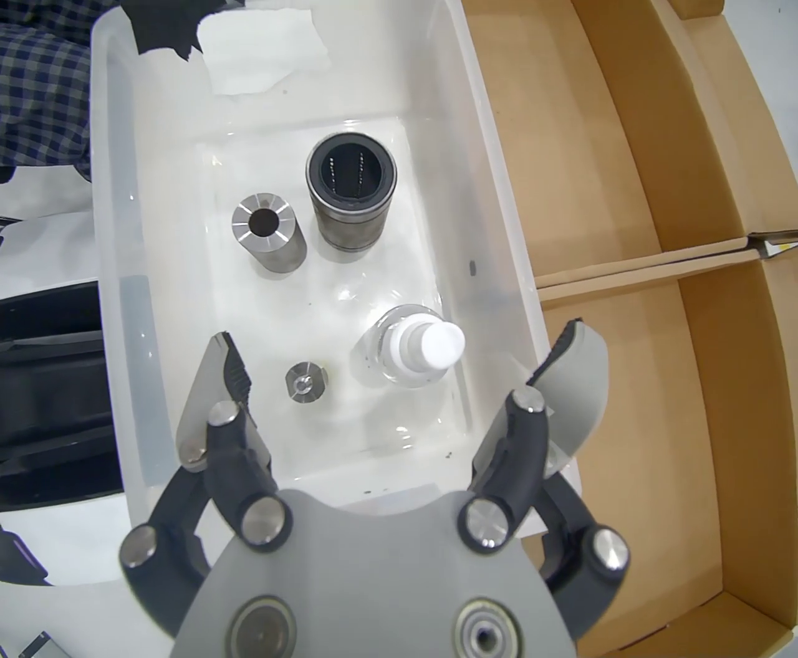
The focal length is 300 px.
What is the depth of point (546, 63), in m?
0.27
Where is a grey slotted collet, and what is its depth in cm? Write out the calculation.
Pixel: (268, 232)
Endpoints: (250, 253), (293, 210)
Size in pixels = √((293 - 250)² + (253 - 210)²) = 61 px
True size ≈ 3.6 cm
Distance from the camera = focal length · true size / size in pixels = 300 · 3.6 / 61 = 17.7 cm
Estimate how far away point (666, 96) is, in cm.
22.7
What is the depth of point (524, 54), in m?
0.27
